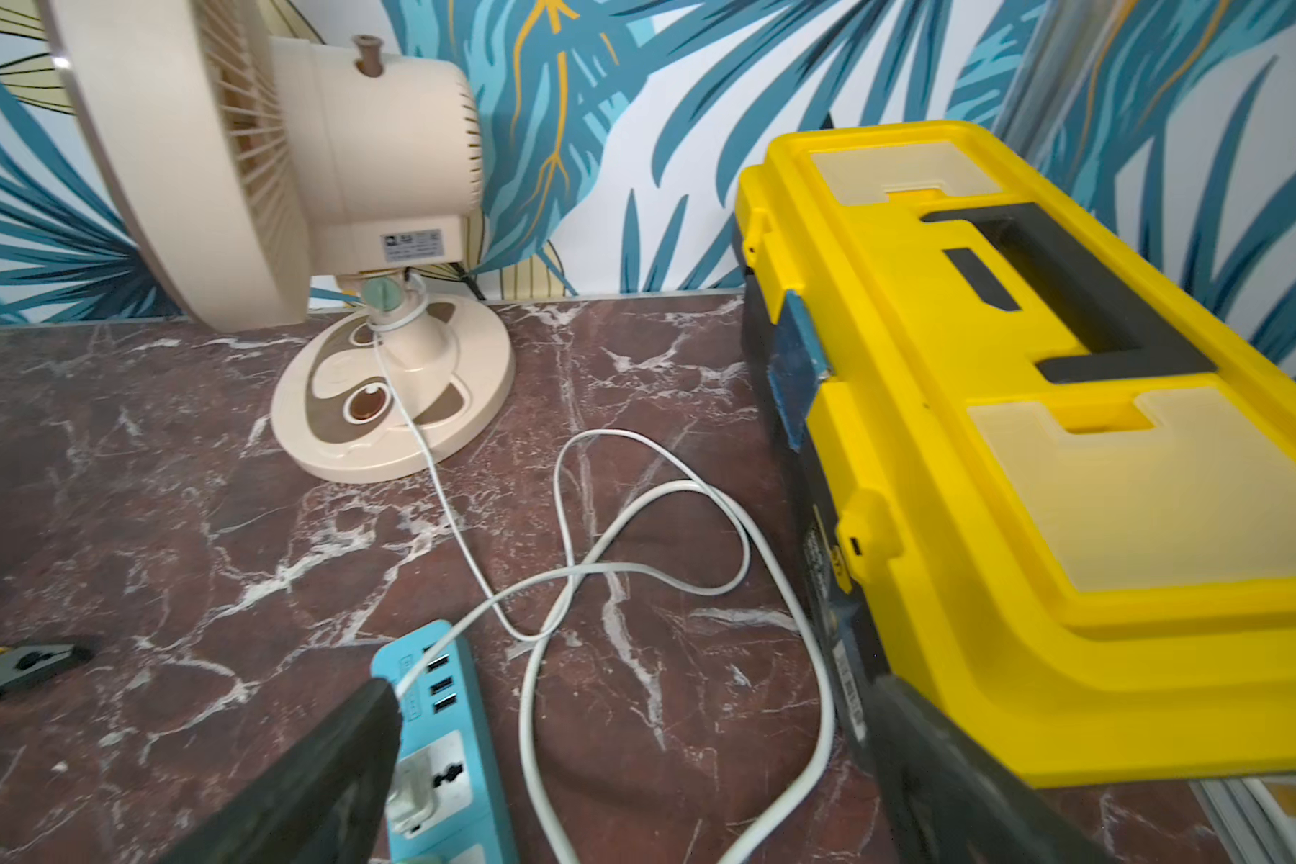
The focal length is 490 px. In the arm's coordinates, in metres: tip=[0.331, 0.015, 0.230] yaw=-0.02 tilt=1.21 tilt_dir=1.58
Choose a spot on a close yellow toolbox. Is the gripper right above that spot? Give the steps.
Close yellow toolbox: at (1063, 472)
Going straight down, the gripper lands at: (658, 831)
Error right in the image ≈ 0.144 m
Error up in the image ≈ 0.075 m
Image right, in the arm's axes = (cos(yaw), sin(yaw)) = (cos(-0.02), sin(-0.02)) = (1.000, -0.020)
Image up, in the arm's axes = (-sin(yaw), cos(yaw)) = (0.020, 1.000)
Move = error right × image right + error up × image up = 0.144 × (1.000, -0.020) + 0.075 × (0.020, 1.000) = (0.145, 0.072) m
New position = tip + move = (0.331, 0.015) + (0.145, 0.072) = (0.476, 0.087) m
Length of the move = √(0.145² + 0.072²) = 0.162 m
Lined up (within 0.02 m)? 0.162 ≥ 0.02, so no
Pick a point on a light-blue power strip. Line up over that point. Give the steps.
Light-blue power strip: at (463, 835)
Going straight down, the gripper lands at: (658, 831)
Error right in the image ≈ -0.094 m
Error up in the image ≈ -0.005 m
Image right, in the arm's axes = (cos(yaw), sin(yaw)) = (cos(-0.02), sin(-0.02)) = (1.000, -0.020)
Image up, in the arm's axes = (-sin(yaw), cos(yaw)) = (0.020, 1.000)
Move = error right × image right + error up × image up = -0.094 × (1.000, -0.020) + (-0.005) × (0.020, 1.000) = (-0.094, -0.003) m
New position = tip + move = (0.331, 0.015) + (-0.094, -0.003) = (0.237, 0.012) m
Length of the move = √((-0.094)² + (-0.003)²) = 0.094 m
Lined up before moving (within 0.02 m)? 0.094 ≥ 0.02, so no
